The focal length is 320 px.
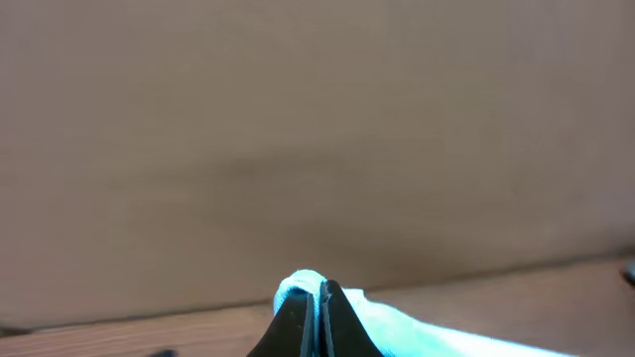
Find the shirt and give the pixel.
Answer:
[397, 323]

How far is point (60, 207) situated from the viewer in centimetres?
29.9

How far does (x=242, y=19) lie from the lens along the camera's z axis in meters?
0.182

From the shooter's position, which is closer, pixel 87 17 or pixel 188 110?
pixel 87 17

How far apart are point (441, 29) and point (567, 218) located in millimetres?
354

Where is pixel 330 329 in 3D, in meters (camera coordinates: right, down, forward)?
(0.002, 0.030, 0.064)

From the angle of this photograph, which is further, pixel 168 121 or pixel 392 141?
pixel 392 141

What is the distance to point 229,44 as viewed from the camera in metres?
0.193

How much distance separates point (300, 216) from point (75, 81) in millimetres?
221

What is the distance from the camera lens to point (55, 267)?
0.383 m

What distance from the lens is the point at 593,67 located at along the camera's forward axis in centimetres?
23.2

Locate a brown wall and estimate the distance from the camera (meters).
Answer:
(317,129), 0.251 meters

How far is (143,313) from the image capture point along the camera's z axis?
0.505 metres

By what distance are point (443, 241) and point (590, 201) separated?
17.9cm

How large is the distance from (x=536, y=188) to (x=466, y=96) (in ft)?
0.598

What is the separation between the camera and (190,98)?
0.720ft

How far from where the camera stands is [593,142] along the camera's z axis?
0.983 ft

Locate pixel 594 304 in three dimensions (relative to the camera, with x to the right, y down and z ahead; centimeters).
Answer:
(40.9, 18.6, 47.2)

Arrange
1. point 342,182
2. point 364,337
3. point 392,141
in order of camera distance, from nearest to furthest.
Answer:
point 364,337
point 392,141
point 342,182
